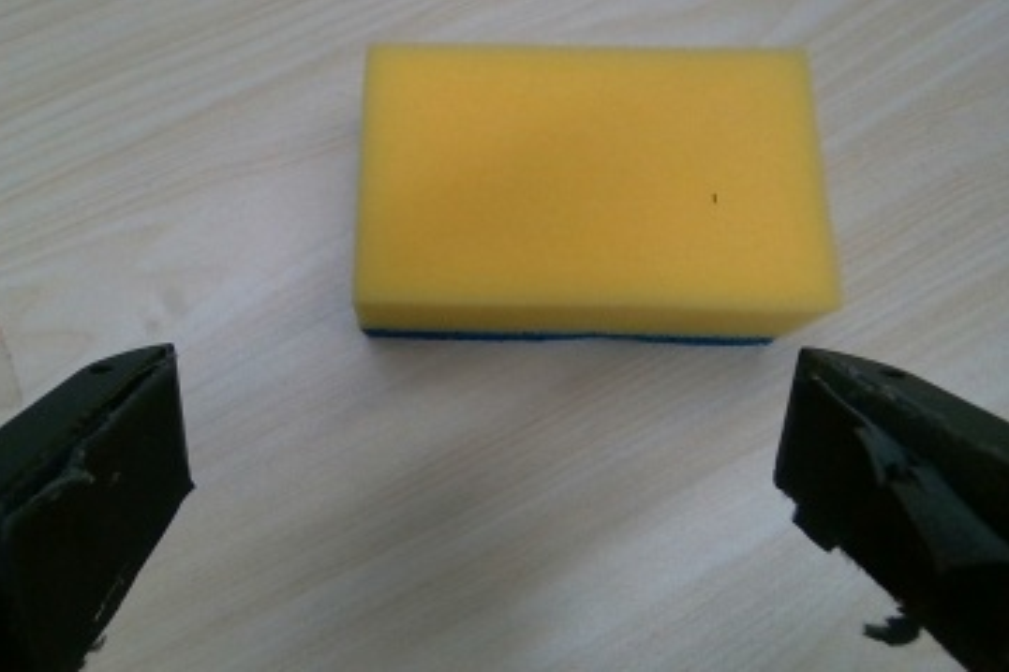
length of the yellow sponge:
11 cm.
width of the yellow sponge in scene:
7 cm.
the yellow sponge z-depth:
14 cm.
